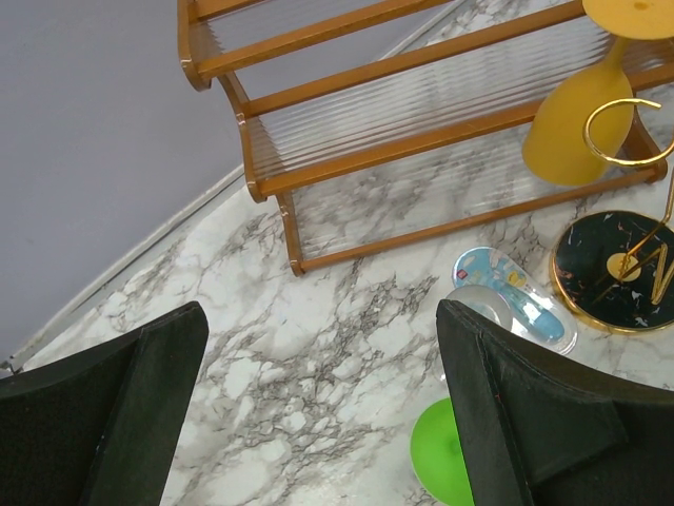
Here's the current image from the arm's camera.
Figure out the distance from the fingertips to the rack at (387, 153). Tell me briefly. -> The rack at (387, 153) lies roughly 332 mm from the fingertips.
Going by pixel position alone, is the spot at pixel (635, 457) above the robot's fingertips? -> No.
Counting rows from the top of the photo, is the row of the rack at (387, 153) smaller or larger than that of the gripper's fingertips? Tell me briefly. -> The row number is smaller for the rack at (387, 153).
